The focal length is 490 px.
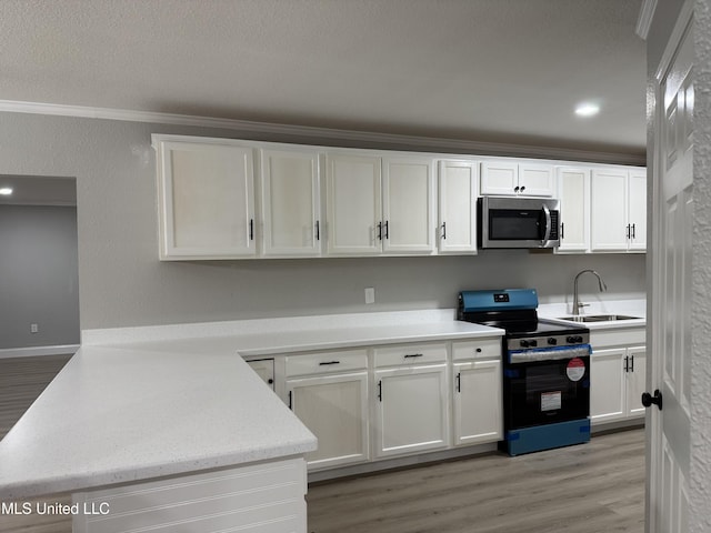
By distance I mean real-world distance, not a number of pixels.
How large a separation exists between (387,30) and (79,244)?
2.28 meters

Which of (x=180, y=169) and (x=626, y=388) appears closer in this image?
(x=180, y=169)

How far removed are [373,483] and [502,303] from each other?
181 centimetres

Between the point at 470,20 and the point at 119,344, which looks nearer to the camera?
the point at 470,20

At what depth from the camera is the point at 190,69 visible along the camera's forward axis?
94.6 inches

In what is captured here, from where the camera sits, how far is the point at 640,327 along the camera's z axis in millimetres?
3934

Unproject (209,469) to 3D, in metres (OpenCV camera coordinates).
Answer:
(-0.39, 0.54, 1.30)

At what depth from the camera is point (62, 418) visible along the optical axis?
159 centimetres

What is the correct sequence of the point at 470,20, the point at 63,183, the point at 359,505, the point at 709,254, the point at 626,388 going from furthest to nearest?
the point at 63,183 > the point at 626,388 > the point at 359,505 > the point at 470,20 > the point at 709,254

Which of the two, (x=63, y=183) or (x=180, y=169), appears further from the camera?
(x=63, y=183)

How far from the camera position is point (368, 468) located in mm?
3230

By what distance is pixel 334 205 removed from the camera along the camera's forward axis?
331 cm

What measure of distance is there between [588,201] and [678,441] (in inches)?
122

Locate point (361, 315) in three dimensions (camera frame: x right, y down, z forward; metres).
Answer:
(0.05, 0.38, 3.72)

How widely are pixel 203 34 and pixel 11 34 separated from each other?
78cm

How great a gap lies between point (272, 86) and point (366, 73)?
0.53m

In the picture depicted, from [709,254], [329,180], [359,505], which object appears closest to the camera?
[709,254]

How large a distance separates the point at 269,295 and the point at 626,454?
2.80 meters

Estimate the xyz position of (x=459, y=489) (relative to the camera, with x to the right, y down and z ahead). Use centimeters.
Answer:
(63, 136, 299)

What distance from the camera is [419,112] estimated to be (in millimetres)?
3191

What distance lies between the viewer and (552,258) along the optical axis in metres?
4.38

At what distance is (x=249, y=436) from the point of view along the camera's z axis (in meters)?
1.38

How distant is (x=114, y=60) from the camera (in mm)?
2277
